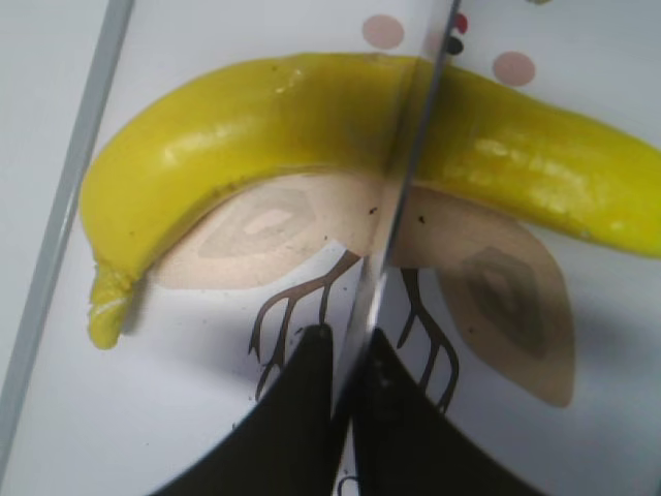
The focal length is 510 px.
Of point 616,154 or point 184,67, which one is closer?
point 616,154

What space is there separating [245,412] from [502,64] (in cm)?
13.2

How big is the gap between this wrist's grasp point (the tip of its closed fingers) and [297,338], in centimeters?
4.1

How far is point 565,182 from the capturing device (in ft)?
0.40

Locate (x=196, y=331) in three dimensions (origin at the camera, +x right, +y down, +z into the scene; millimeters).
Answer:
(-43, 31, 160)

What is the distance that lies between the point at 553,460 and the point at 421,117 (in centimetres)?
11.7

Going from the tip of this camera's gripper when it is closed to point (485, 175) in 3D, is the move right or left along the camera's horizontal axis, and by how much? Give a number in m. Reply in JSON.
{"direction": "right", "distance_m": 0.035}

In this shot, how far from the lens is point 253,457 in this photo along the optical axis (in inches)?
2.72

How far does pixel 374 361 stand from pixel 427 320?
6.2 centimetres

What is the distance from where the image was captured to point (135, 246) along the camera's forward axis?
13.3cm

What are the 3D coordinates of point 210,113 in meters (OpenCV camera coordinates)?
(-0.029, -0.028, 0.120)

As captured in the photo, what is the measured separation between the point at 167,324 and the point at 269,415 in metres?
0.09

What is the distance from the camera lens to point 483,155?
12.1cm

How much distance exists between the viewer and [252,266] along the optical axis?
0.516 feet

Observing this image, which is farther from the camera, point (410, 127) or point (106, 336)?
point (106, 336)

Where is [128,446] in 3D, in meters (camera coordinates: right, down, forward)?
(-0.065, 0.068, 0.163)

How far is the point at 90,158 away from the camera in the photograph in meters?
0.16

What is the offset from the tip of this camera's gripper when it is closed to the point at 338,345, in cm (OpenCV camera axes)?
(0.0, 0.3, 3.8)

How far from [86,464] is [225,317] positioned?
6.5 cm

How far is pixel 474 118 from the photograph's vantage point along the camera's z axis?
12.0 cm

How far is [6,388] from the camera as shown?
0.16 m

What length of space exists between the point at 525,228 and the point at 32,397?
0.16 meters

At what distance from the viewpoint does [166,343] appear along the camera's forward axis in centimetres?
16.1

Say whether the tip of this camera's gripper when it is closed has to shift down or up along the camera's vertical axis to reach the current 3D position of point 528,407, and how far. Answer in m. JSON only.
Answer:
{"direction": "down", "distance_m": 0.022}

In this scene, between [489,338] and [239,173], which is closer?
[239,173]
